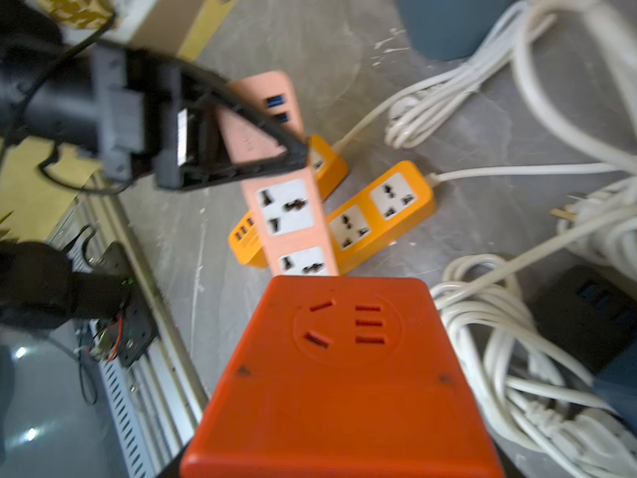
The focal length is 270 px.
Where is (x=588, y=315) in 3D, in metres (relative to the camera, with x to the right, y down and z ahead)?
(0.182, 0.048, 0.168)

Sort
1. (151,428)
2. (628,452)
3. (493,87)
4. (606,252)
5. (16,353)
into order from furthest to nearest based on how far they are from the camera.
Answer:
(16,353) > (151,428) > (493,87) > (606,252) > (628,452)

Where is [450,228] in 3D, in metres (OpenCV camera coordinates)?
(0.125, -0.009, 0.243)

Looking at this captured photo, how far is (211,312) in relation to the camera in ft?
1.162

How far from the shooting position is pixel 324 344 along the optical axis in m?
0.072

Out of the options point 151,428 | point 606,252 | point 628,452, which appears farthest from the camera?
point 151,428

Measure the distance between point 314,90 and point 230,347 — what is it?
0.327m

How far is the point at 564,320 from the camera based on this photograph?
17.4 cm

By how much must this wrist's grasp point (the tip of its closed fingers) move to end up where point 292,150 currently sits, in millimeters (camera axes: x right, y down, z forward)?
(-23, -104, 80)

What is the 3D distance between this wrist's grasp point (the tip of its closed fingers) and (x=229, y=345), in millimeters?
268

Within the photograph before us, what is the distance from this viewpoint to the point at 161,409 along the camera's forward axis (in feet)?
1.141

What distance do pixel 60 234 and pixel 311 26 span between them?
634mm

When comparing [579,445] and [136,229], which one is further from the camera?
[136,229]

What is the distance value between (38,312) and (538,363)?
19.56 inches

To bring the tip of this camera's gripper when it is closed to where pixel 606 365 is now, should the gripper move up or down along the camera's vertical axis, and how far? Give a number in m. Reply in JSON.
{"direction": "down", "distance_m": 0.023}

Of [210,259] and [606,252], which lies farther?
[210,259]

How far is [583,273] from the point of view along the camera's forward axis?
6.83 inches

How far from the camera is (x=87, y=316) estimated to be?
0.390 metres

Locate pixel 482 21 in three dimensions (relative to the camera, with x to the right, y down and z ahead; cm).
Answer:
(14.9, -18.4, 23.4)

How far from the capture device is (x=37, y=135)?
0.189m

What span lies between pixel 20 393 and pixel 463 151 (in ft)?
2.624

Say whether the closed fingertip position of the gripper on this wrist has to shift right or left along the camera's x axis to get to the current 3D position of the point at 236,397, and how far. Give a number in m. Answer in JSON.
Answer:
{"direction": "left", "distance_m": 0.024}

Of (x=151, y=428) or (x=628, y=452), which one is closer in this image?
(x=628, y=452)

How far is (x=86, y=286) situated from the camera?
38.4 centimetres

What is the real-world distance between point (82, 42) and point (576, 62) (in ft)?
1.213

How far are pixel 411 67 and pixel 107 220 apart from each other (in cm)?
55.9

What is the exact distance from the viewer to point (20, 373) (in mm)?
535
